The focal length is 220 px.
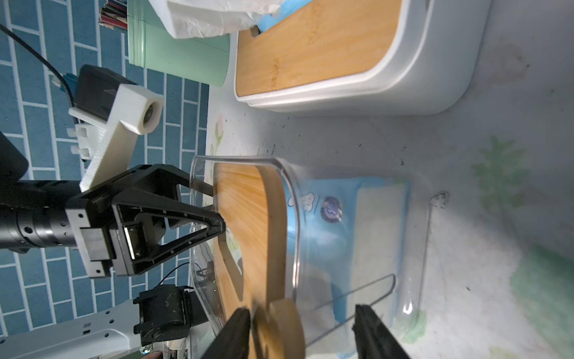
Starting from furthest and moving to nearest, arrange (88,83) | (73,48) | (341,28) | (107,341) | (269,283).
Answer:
(73,48) > (107,341) > (88,83) > (341,28) > (269,283)

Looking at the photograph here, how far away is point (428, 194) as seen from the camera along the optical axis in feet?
0.451

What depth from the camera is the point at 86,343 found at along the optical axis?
1.132ft

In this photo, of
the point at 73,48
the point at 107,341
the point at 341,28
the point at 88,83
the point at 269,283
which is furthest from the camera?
the point at 73,48

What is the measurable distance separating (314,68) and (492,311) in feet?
0.515

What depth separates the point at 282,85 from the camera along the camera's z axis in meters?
0.152

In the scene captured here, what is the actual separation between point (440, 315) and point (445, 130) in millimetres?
107

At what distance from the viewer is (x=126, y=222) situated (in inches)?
6.59

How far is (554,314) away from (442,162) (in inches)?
3.24

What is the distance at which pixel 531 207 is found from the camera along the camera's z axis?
99 millimetres

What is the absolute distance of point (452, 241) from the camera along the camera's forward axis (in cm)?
12.5

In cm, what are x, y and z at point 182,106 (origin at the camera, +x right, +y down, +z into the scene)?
(-28.6, -18.6, 62.7)

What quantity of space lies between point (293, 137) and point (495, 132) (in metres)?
0.184

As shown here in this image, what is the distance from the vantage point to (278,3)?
146 mm

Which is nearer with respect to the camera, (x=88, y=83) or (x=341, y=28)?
(x=341, y=28)

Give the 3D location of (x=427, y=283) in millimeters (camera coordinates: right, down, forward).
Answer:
(92, 64, 136)

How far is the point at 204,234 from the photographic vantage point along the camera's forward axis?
19.5cm

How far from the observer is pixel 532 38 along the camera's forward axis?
0.102 m

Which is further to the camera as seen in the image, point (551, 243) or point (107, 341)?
point (107, 341)

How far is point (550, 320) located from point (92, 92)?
0.989 feet

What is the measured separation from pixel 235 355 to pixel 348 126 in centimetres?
17.2

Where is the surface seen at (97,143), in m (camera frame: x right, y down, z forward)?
(-0.147, -0.026, 0.179)

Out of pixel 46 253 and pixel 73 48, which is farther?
pixel 46 253
